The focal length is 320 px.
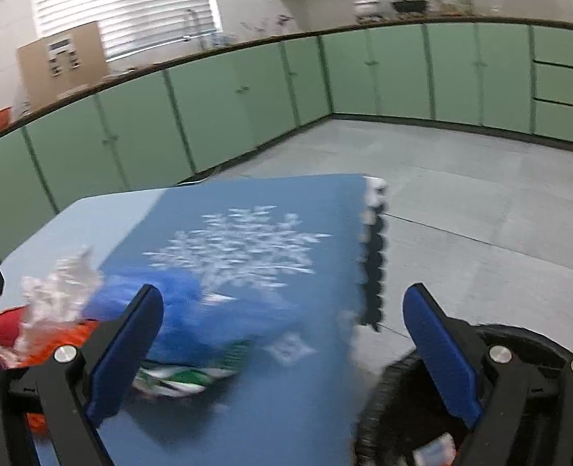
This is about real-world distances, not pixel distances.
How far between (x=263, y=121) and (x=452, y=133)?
1300mm

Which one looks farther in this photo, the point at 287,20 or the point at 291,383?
the point at 287,20

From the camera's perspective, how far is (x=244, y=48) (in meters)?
1.83

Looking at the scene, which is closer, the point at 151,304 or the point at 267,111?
the point at 151,304

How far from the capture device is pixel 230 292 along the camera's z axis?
0.28 m

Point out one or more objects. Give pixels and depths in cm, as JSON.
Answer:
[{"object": "blue mat", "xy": [241, 436], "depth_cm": 16.8}]

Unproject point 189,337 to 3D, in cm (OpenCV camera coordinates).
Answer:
(-5.9, 6.5, 18.4)

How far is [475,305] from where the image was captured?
0.77 metres

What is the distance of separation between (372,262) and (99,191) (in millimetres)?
1540

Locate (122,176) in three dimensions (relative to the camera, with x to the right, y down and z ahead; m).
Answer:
(-0.905, -0.294, 1.592)

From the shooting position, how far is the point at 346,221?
0.35 metres

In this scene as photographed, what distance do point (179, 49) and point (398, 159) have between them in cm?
161.3

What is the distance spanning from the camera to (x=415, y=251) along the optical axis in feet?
3.37

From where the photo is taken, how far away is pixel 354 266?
304mm

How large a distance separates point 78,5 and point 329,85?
6.759 feet

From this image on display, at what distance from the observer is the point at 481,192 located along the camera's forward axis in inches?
48.14

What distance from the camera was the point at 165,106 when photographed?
1633 mm

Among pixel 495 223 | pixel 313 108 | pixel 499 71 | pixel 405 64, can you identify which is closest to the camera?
pixel 495 223
